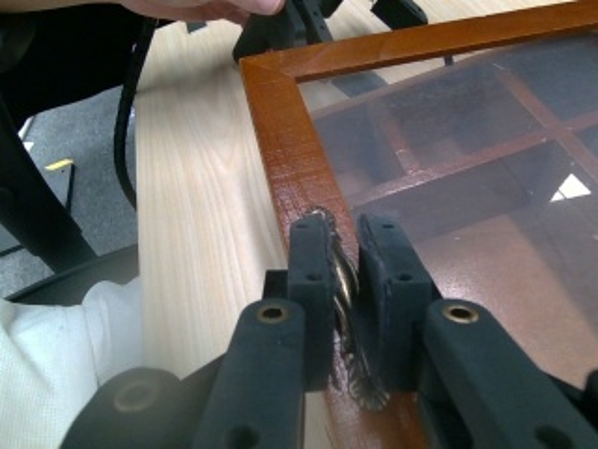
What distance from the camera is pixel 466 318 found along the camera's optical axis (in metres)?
0.071

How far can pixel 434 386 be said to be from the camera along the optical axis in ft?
0.244

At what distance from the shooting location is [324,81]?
0.218 metres

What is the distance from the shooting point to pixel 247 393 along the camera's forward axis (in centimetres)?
5.4

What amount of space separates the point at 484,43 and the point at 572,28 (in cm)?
5.4

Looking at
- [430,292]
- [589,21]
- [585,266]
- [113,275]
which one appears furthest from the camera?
[113,275]

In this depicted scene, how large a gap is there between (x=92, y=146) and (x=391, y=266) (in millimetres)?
1676

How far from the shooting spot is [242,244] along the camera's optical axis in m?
0.250

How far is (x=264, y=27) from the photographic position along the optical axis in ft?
0.886

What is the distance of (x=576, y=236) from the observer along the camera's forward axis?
165mm

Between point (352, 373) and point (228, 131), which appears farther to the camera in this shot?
point (228, 131)

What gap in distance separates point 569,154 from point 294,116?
0.130 m

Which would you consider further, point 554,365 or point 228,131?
point 228,131

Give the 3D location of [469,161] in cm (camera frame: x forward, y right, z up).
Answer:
(18.8, 8.0, 2.9)

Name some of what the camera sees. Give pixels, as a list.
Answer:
- small metal clasp [341,272]

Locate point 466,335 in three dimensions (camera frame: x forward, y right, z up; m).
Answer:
(0.065, 0.027, -0.018)

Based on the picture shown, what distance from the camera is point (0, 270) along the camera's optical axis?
126.9cm

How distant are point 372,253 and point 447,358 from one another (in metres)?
0.031
